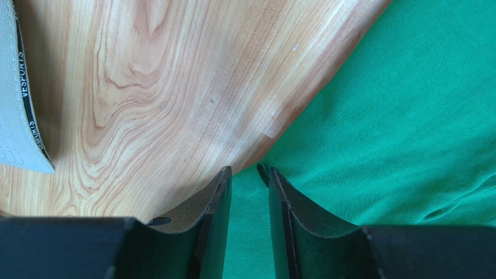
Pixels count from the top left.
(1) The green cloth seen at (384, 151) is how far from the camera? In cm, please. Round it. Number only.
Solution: 14
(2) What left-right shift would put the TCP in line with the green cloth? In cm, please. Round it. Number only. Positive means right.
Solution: 8
